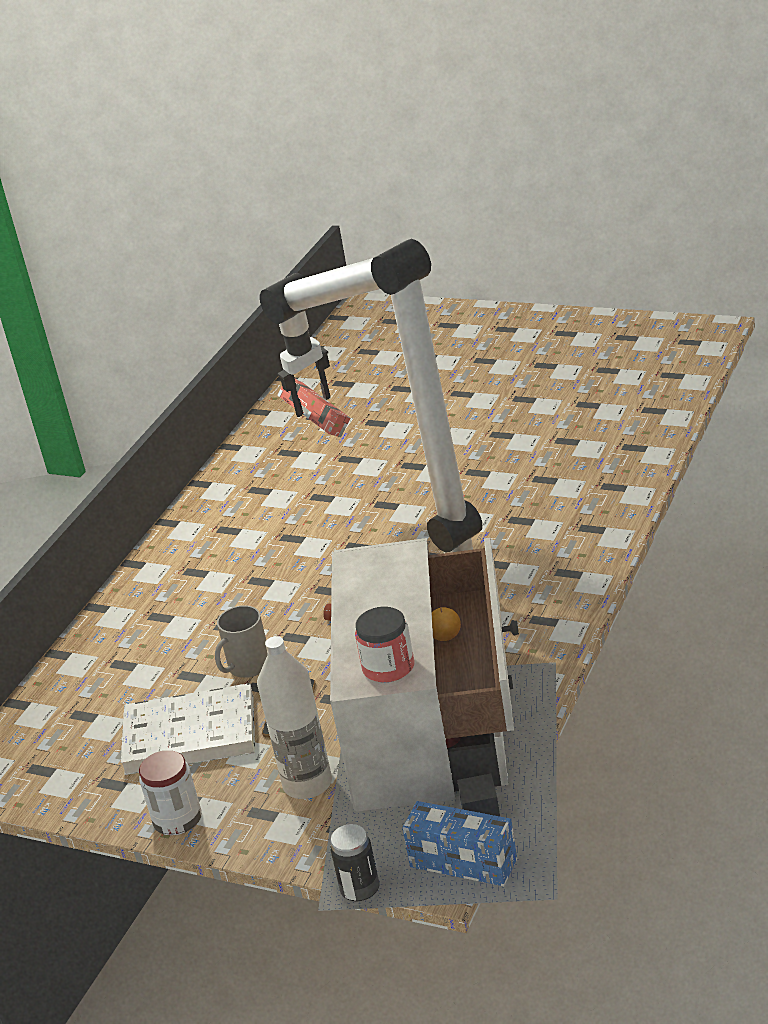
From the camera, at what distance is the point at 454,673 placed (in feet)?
10.051

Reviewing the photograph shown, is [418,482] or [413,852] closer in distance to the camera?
[413,852]

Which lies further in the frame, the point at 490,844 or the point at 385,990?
the point at 385,990

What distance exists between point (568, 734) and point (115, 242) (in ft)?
6.632

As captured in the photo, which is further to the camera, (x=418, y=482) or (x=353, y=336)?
(x=353, y=336)

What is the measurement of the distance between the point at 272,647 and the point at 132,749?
43.6 centimetres

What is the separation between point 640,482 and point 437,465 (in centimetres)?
64.4

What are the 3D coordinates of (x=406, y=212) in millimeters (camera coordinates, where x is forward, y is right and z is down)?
(5199, 66, -876)

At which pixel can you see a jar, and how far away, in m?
(354, 862), 2.779 m

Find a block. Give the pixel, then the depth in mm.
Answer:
[479,794], 2911 mm

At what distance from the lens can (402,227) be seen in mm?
5224

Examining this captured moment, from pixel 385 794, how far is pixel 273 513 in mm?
968

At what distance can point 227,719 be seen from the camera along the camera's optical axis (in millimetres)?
3208

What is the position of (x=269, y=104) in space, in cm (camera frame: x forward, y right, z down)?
(497.9, -32.1, -114.2)

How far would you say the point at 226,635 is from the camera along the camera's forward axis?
3.299m

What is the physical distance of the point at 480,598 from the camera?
127.06 inches

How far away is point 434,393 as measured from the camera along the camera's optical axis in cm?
313.9

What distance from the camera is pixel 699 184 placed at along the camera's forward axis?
17.191 ft

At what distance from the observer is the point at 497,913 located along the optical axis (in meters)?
3.795
